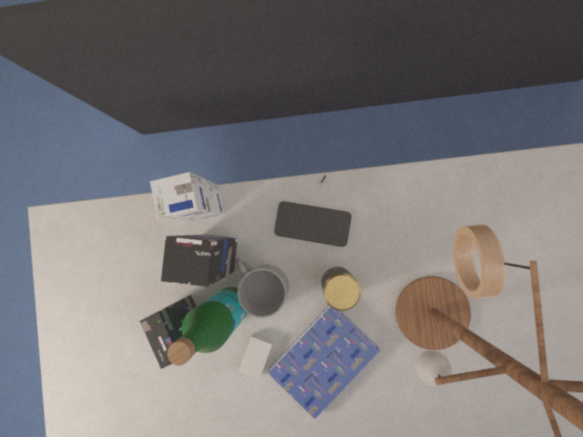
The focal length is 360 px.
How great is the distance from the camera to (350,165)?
1.387 m

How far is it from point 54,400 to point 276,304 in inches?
20.62

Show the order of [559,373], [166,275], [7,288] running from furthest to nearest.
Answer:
[7,288]
[559,373]
[166,275]

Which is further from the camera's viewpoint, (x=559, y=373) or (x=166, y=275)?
(x=559, y=373)

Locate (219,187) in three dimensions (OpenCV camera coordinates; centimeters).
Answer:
(-15.3, -6.6, 77.3)

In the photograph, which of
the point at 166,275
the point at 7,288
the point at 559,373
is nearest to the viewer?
the point at 166,275

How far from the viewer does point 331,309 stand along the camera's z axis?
28.48 inches

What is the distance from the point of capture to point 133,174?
143.6 cm

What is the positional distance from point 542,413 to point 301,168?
1.002 meters

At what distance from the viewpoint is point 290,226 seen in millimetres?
754

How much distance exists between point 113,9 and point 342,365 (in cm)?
80.3

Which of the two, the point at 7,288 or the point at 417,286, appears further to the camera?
the point at 7,288

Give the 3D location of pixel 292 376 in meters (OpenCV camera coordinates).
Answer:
(0.002, 0.314, 0.724)

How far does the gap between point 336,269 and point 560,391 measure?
15.26 inches

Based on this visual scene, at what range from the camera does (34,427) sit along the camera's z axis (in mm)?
1428

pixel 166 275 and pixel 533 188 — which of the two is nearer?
pixel 166 275

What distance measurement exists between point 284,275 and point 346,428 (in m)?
0.338

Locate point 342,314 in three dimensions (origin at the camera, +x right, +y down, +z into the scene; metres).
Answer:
(0.104, 0.196, 0.746)

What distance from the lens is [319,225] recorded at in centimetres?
75.1

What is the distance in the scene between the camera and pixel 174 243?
57.5cm

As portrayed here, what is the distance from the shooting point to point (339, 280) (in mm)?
632

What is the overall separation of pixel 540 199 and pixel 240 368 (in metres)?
0.695

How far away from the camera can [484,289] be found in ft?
1.451
